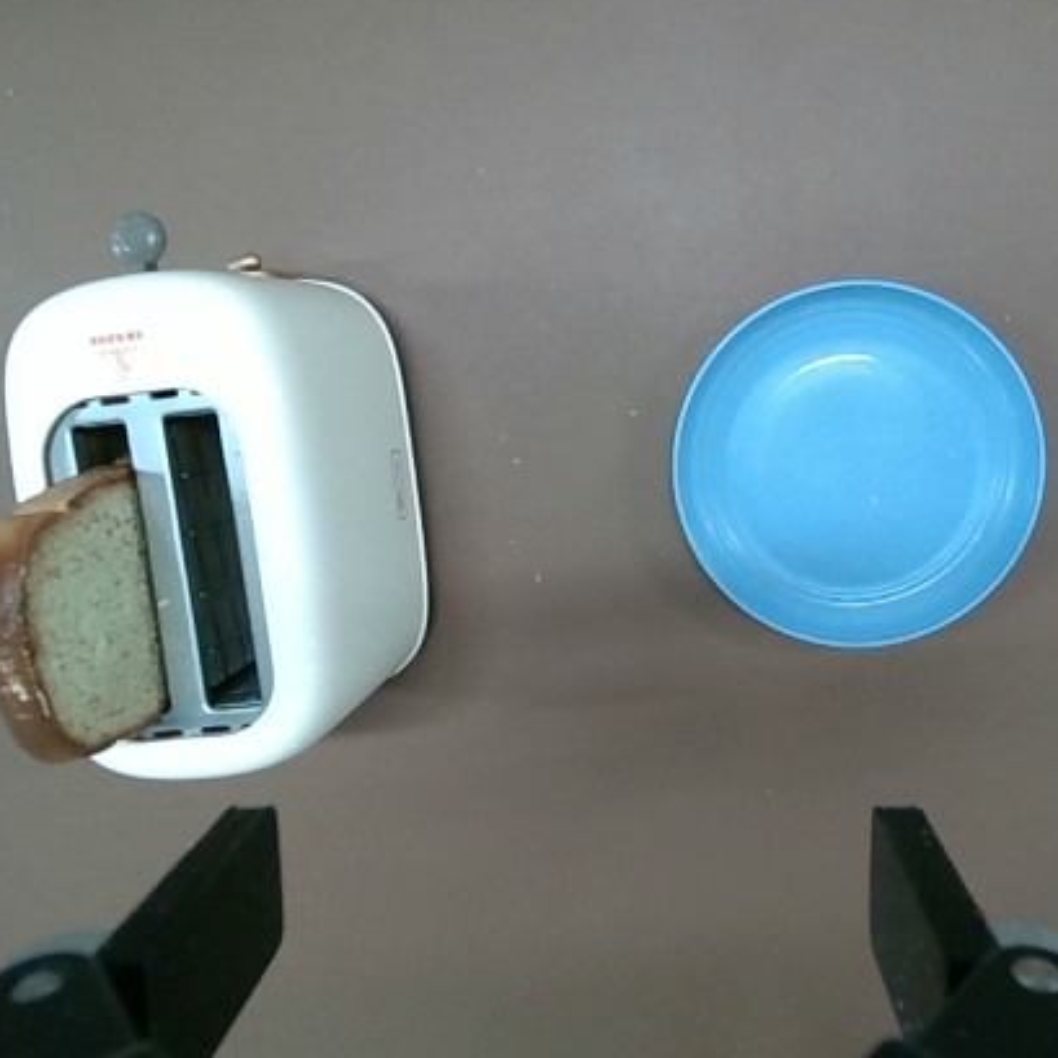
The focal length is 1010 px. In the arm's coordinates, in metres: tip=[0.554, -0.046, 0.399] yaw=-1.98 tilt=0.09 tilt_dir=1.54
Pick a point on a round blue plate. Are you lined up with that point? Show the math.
Round blue plate: at (860, 451)
Spot straight below the gripper: (685, 474)
Offset right in the picture ~ 0.096 m
Offset up in the picture ~ 0.010 m
Picture right, in the arm's axes = (cos(yaw), sin(yaw)) = (cos(-1.98), sin(-1.98)) = (-0.398, -0.917)
Picture up, in the arm's axes = (-sin(yaw), cos(yaw)) = (0.917, -0.398)
Move = offset right * picture right + offset up * picture up = 0.096 * (-0.398, -0.917) + 0.010 * (0.917, -0.398) = (-0.029, -0.092) m
Target = tip + move = (0.554, -0.046) + (-0.029, -0.092) = (0.525, -0.138) m
Length of the move = sqrt((-0.029)**2 + (-0.092)**2) = 0.096 m
Lined up (within 0.02 m)? 0.096 >= 0.02, so no
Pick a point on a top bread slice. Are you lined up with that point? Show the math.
Top bread slice: at (60, 572)
Spot straight below the gripper: (685, 474)
Offset right in the picture ~ -0.225 m
Offset up in the picture ~ -0.006 m
Picture right, in the arm's axes = (cos(yaw), sin(yaw)) = (cos(-1.98), sin(-1.98)) = (-0.398, -0.917)
Picture up, in the arm's axes = (-sin(yaw), cos(yaw)) = (0.917, -0.398)
Move = offset right * picture right + offset up * picture up = -0.225 * (-0.398, -0.917) + (-0.006) * (0.917, -0.398) = (0.084, 0.209) m
Target = tip + move = (0.554, -0.046) + (0.084, 0.209) = (0.638, 0.163) m
Length of the move = sqrt(0.084**2 + 0.209**2) = 0.225 m
Lined up (within 0.02 m)? 0.225 >= 0.02, so no
